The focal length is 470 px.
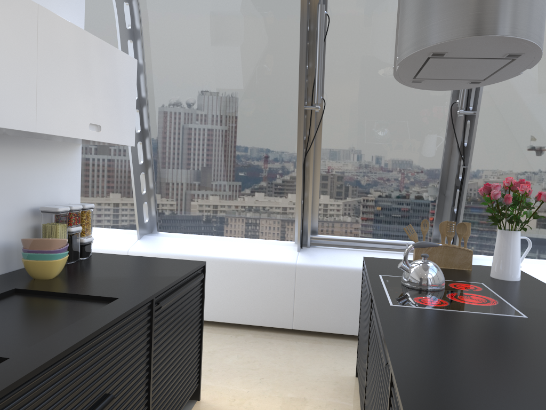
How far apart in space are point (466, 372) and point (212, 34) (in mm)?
3481

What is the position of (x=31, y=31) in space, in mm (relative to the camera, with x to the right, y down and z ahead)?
(-955, -685, 1872)

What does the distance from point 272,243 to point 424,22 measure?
2.89 meters

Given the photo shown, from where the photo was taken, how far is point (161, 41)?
13.6ft

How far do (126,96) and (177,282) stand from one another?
3.70 ft

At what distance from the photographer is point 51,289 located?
2.05m

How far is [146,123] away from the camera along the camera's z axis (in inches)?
173

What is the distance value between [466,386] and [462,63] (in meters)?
1.45

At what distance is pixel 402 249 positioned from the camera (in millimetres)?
4296

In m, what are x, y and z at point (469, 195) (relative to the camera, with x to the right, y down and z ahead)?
(1.74, -0.09, 4.18)

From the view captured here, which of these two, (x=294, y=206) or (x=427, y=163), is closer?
(x=427, y=163)

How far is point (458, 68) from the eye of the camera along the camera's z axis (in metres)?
2.22

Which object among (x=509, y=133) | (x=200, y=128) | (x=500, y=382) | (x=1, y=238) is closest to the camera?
(x=500, y=382)

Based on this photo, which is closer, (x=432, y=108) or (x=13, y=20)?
(x=13, y=20)

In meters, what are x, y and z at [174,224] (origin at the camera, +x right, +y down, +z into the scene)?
(-0.99, 0.20, 4.74)

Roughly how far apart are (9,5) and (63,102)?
464 mm

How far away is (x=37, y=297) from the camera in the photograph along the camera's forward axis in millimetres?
1979

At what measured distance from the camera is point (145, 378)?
2042mm

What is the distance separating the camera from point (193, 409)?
109 inches

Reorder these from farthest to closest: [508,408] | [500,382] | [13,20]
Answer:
1. [13,20]
2. [500,382]
3. [508,408]

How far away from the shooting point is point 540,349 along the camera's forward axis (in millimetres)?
1604

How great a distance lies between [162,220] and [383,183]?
2.18m

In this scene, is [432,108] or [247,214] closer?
[432,108]
